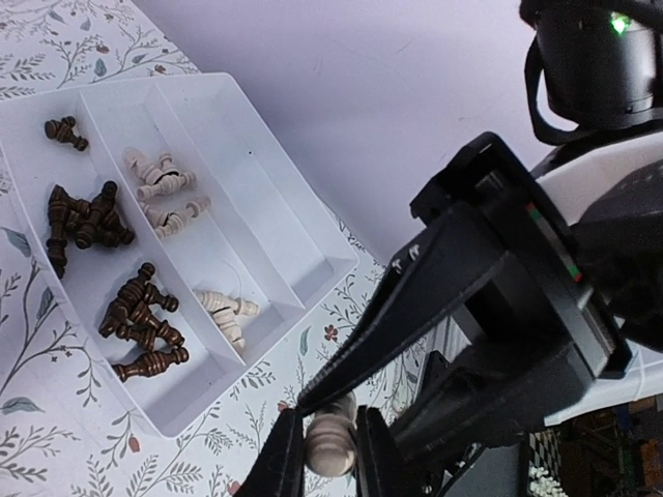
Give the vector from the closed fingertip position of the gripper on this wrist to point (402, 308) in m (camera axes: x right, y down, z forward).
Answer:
(0.020, -0.034, 0.002)

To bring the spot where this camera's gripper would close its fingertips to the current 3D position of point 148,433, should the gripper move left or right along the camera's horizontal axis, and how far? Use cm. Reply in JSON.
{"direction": "left", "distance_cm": 11.9}

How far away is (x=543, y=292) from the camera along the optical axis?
88 millimetres

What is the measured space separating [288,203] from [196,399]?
0.232m

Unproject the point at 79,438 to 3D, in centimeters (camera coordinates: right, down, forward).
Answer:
(-15.3, 11.9, 15.6)

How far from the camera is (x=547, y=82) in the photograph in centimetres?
12.7

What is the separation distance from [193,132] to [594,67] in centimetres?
34.0

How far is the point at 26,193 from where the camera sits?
0.191 meters

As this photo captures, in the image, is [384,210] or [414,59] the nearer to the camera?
[414,59]

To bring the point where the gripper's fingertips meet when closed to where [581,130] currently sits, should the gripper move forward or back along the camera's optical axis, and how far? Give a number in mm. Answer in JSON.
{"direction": "forward", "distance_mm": 31}

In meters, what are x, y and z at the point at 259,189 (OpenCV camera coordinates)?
(-0.073, -0.057, 0.368)

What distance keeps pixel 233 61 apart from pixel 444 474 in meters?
0.603

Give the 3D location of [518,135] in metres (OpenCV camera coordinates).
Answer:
(0.228, -0.130, 0.368)

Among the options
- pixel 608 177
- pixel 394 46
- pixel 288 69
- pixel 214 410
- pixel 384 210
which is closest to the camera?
pixel 608 177

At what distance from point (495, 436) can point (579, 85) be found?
136 mm

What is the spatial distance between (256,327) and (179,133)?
0.612 ft

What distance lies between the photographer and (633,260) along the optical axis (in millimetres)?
54

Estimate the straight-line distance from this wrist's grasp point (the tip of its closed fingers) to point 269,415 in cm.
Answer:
19.2

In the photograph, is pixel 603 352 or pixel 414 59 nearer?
pixel 603 352

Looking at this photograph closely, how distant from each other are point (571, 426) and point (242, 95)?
306.7cm

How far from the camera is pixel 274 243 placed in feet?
1.139

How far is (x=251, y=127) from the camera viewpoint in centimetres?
37.4

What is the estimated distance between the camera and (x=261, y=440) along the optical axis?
0.794 ft

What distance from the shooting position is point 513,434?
0.086 meters

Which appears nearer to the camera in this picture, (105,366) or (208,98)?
(105,366)

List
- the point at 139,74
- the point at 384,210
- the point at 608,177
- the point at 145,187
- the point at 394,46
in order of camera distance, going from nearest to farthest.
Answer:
1. the point at 608,177
2. the point at 145,187
3. the point at 139,74
4. the point at 394,46
5. the point at 384,210

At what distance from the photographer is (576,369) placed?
0.083 metres
